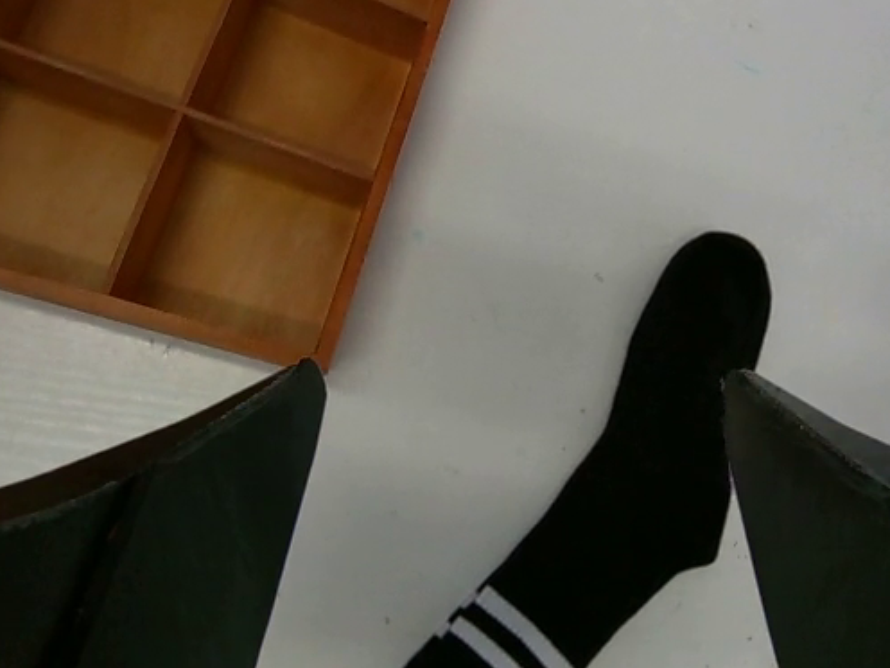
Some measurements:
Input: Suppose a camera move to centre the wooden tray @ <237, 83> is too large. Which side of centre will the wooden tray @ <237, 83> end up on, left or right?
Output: Right
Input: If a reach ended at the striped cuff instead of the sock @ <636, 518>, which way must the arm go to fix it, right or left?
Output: Right
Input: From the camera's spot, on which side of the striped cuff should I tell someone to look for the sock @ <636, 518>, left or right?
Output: Right
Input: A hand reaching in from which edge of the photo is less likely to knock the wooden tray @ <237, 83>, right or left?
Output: Right
